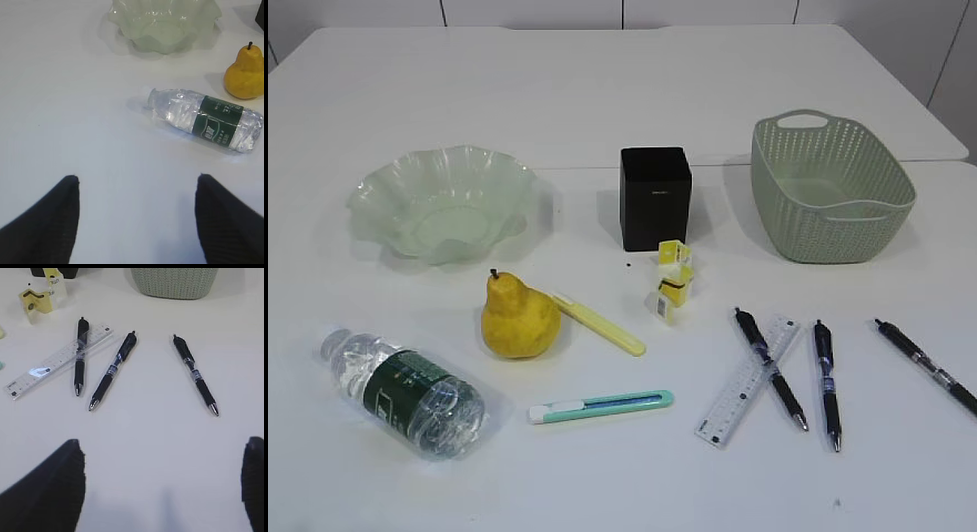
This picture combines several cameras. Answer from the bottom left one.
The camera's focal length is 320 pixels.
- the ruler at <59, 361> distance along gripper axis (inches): 12.1
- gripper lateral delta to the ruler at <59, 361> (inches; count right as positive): -5.2
